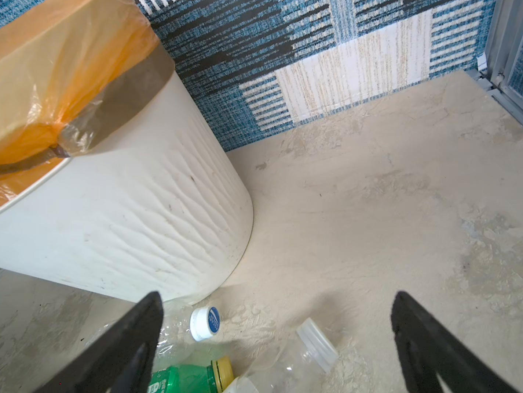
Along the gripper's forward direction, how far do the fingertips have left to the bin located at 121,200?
Roughly 10.9 cm.
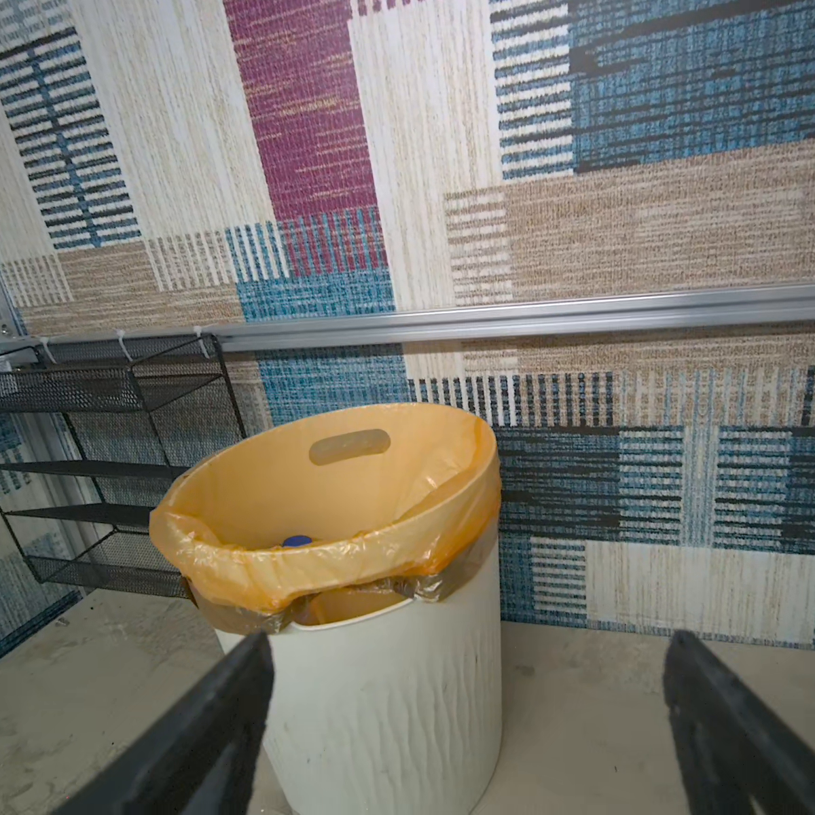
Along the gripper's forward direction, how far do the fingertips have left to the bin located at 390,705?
Roughly 13.6 cm.
